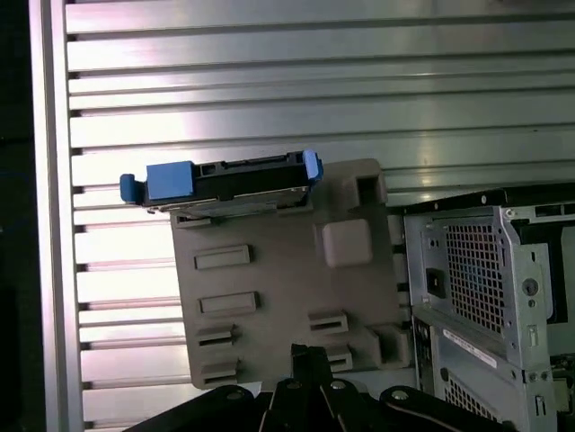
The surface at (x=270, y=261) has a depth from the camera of 0.356 m.
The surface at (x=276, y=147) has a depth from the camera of 0.367 m.
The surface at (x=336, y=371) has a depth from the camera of 0.339 m.
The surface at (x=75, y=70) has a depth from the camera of 0.365 m.
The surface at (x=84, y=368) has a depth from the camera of 0.357 m.
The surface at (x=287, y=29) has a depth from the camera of 0.371 m.
